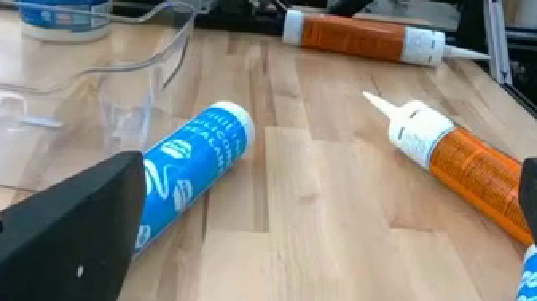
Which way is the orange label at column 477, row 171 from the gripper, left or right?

Right

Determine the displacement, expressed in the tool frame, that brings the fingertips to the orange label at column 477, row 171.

12.8cm right / 13.7cm down / 24.9cm forward

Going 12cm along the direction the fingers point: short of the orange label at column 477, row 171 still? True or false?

True

